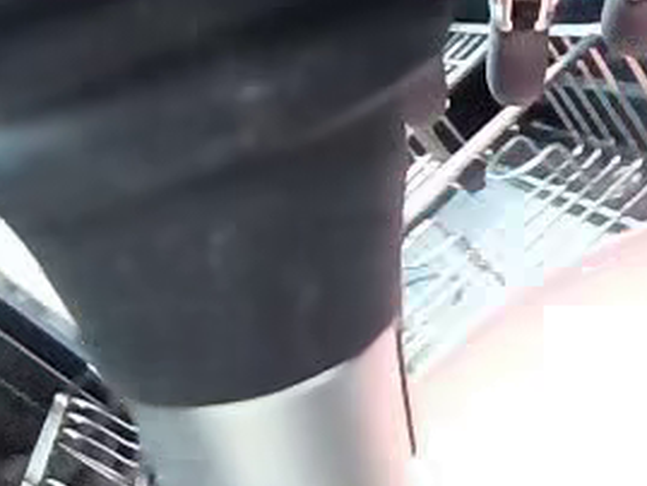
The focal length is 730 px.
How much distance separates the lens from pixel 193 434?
6.1 cm

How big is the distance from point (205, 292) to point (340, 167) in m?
0.014

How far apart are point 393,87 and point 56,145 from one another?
0.024 meters

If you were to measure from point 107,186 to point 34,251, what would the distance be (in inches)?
0.40

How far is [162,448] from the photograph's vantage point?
0.210 feet

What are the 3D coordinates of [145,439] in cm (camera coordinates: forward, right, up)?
(6.5, -1.6, -1.8)

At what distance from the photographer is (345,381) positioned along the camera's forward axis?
0.062 metres

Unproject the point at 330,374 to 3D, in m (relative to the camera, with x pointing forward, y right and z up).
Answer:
(0.061, 0.001, -0.011)

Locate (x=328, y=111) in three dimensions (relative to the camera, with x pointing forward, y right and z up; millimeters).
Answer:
(52, 0, 9)

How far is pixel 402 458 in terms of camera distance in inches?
2.68

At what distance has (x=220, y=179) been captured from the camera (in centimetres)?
5.2

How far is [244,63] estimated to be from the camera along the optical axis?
0.049 m

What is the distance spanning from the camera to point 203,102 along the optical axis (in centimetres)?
5.0

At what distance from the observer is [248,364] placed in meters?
0.059

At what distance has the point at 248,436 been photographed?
2.40 inches

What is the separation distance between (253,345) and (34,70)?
0.025 m
